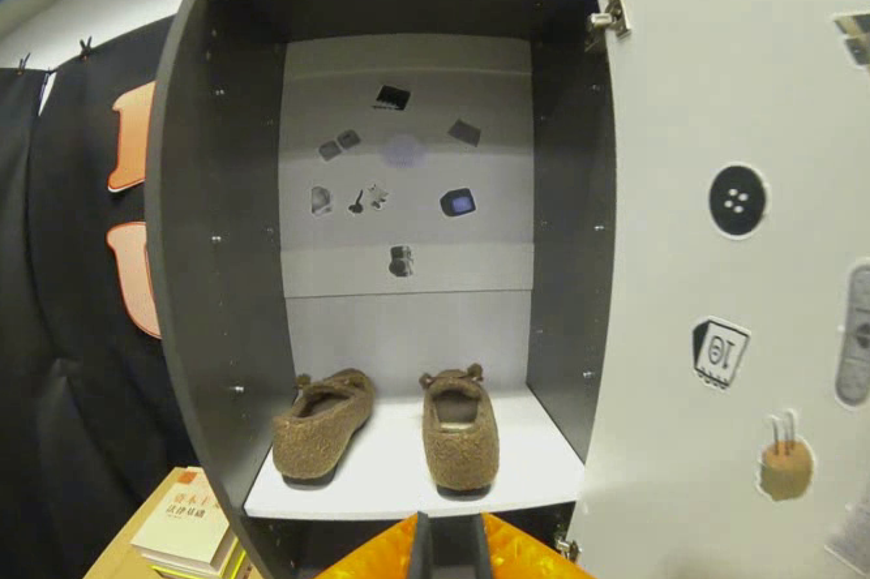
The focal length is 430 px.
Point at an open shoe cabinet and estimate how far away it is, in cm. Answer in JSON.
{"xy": [215, 286], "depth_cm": 37.3}
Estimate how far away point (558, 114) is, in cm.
44.1
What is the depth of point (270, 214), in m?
0.505
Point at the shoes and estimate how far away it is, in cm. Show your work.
Pixel: (458, 430)
Opposite edges: (423, 438), (498, 426)
Size in the image = sqrt((498 - 423)**2 + (438 - 426)**2) = 76 px
Actual size ~ 7.4 cm
Distance = focal length * actual size / size in the image = 430 * 7.4 / 76 = 41.9 cm
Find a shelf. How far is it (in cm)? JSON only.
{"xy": [386, 483], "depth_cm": 42.6}
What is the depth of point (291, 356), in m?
0.591
